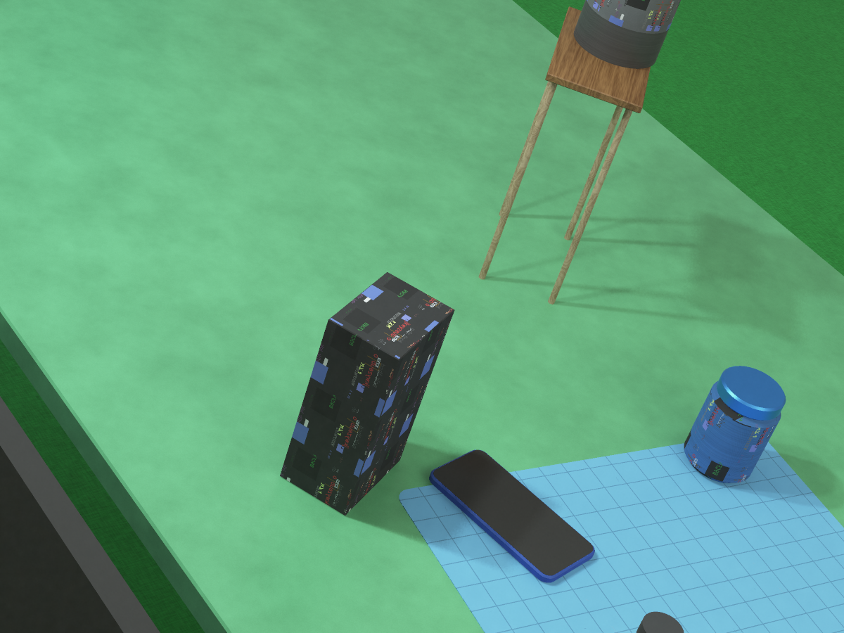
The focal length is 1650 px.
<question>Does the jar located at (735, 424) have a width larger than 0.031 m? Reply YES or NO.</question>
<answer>YES.</answer>
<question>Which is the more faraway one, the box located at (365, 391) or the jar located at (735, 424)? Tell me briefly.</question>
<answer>The jar is further.</answer>
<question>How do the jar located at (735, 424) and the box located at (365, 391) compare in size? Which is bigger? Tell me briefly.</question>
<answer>The box comes out bigger.</answer>
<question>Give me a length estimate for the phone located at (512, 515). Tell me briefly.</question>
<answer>Around 0.15 m, longest side.</answer>
